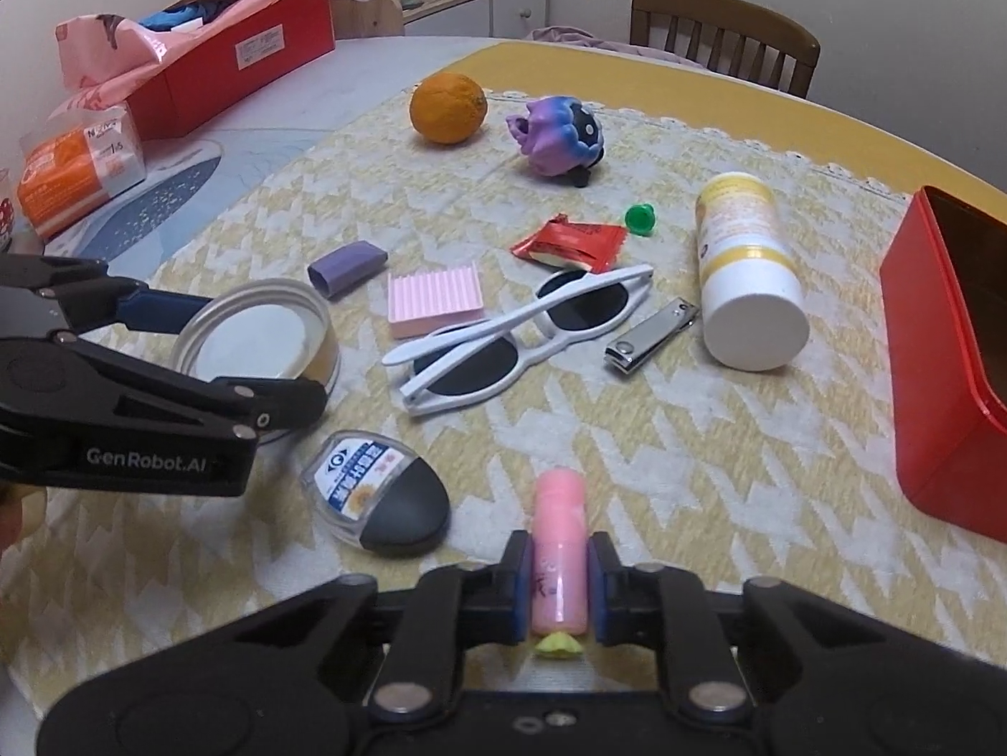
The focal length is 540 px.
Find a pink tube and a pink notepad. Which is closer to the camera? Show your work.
Pink tube: pixel (559, 607), depth ≈ 13.6 cm
Pink notepad: pixel (424, 303), depth ≈ 23.2 cm
Comparison: 13.6 < 23.2
Closer to the camera: pink tube
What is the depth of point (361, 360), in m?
0.22
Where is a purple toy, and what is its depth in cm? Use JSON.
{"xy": [559, 134], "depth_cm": 28.2}
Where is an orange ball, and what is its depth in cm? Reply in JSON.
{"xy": [448, 105], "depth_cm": 31.3}
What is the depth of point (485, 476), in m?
0.19
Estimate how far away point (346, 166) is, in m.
0.33
